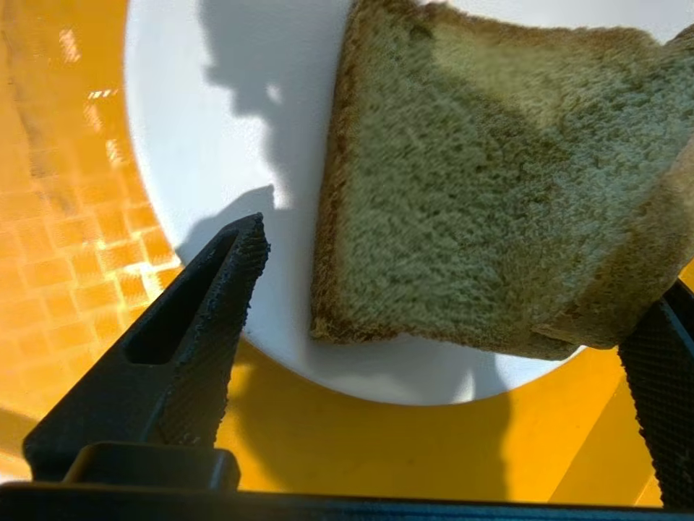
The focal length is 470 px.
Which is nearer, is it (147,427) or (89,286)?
(147,427)

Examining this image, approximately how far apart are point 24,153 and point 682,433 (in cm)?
17.6

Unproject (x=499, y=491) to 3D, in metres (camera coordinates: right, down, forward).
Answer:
(0.068, 0.104, 0.204)

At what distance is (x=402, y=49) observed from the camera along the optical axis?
120 millimetres

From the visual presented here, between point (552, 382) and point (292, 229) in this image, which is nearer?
point (292, 229)

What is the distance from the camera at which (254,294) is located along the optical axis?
14.8 cm

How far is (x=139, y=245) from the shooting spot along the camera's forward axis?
0.499ft

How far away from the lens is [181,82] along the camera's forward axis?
0.13m

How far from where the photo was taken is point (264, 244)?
0.13 meters

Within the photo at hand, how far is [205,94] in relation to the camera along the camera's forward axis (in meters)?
0.14

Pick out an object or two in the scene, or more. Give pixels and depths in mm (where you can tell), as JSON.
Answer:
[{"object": "white plate", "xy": [209, 108], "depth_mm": 137}, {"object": "bread", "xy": [498, 188]}]

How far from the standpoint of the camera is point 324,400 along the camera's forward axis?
17.6cm

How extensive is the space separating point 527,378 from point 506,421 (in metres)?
0.04

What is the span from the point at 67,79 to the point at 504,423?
0.664 ft

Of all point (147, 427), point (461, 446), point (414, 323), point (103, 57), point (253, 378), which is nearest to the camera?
point (147, 427)

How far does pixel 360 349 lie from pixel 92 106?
0.11 metres

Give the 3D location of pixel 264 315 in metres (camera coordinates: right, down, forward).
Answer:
(-0.025, 0.017, 0.147)

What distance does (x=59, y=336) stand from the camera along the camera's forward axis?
0.499 feet
